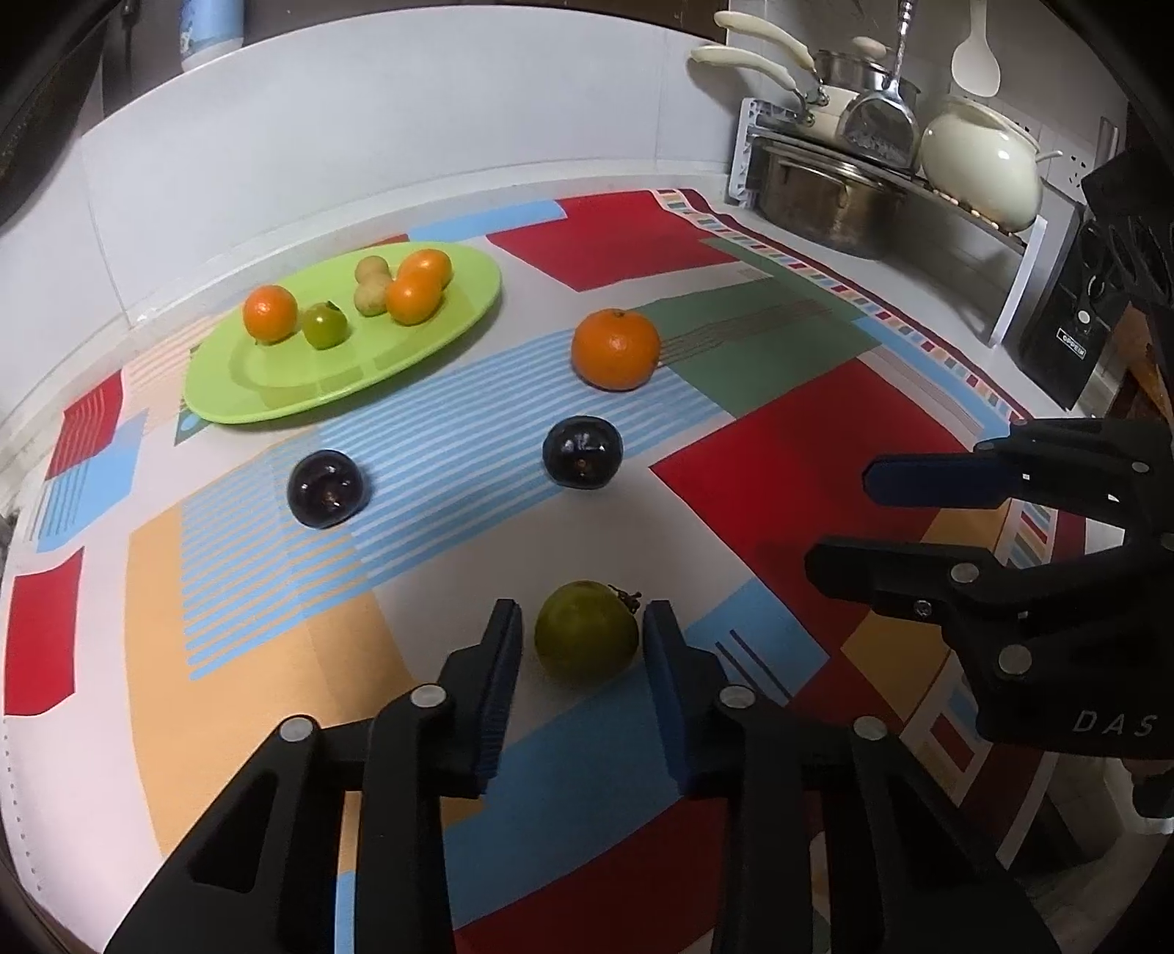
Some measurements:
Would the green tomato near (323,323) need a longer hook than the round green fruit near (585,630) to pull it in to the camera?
Yes
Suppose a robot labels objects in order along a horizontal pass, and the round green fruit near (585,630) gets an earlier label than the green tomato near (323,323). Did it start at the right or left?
Right
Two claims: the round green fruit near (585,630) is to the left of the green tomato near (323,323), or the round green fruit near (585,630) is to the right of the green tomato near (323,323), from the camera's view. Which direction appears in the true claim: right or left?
Right
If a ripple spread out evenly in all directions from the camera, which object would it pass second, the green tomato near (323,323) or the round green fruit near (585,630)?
The green tomato
